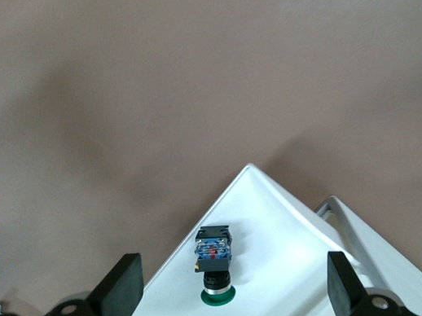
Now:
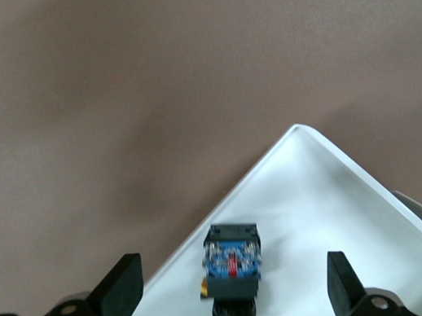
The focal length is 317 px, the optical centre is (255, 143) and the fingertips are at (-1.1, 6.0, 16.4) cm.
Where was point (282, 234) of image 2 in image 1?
[245, 231]
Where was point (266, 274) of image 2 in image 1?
[237, 256]
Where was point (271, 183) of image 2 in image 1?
[236, 200]
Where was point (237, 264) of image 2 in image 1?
[215, 251]
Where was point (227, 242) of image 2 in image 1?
[208, 239]
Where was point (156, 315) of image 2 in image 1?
[171, 283]
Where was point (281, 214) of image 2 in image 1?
[244, 219]
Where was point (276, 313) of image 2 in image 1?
[245, 280]
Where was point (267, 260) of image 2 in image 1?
[236, 247]
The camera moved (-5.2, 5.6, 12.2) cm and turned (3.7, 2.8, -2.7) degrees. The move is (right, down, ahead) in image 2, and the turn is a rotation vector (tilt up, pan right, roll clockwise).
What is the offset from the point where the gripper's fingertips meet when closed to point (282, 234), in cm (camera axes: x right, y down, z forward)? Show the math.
In image 1: (245, 231)
Lens distortion: small
With the camera's turn undone = (245, 231) rotated by (-3.7, -2.8, 2.7) degrees = (224, 253)
Parallax in x = 224 - 282 = -58 px
Pixels from centre = 224 - 255 = -31 px
Depth = (focal length · move right - pixels from centre · move ahead) / parallax = (317 · (-5.2) - (-31) · 12.2) / (-58) = (-1648.4 - (-378.2)) / (-58) = -1270.2 / (-58) = 21.9 cm
Right of the camera = (x - centre x) · depth / focal length = (282 - 255) · 21.9 / 317 = 1.9 cm
Down from the camera = (y - centre y) · depth / focal length = (234 - 143) · 21.9 / 317 = 6.3 cm
Offset = (right, down, depth) - fingertips = (1.9, 6.3, 21.9) - (-1.1, 6.0, 16.4) = (3.0, 0.3, 5.5) cm
Is that point where the fingertips would close? no
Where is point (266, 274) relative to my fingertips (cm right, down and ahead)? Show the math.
In image 1: (237, 256)
Lens distortion: small
With the camera's turn undone = (237, 256) rotated by (-3.7, -2.8, 2.7) degrees = (215, 279)
Parallax in x = 215 - 266 = -51 px
Pixels from centre = 215 - 255 = -40 px
Depth = (focal length · move right - pixels from centre · move ahead) / parallax = (317 · (-5.2) - (-40) · 12.2) / (-51) = (-1648.4 - (-488)) / (-51) = -1160.4 / (-51) = 22.8 cm
Right of the camera = (x - centre x) · depth / focal length = (266 - 255) · 22.8 / 317 = 0.8 cm
Down from the camera = (y - centre y) · depth / focal length = (274 - 143) · 22.8 / 317 = 9.4 cm
Offset = (right, down, depth) - fingertips = (0.8, 9.4, 22.8) - (-1.1, 6.0, 16.4) = (1.9, 3.4, 6.4) cm
Is that point where the fingertips would close? no
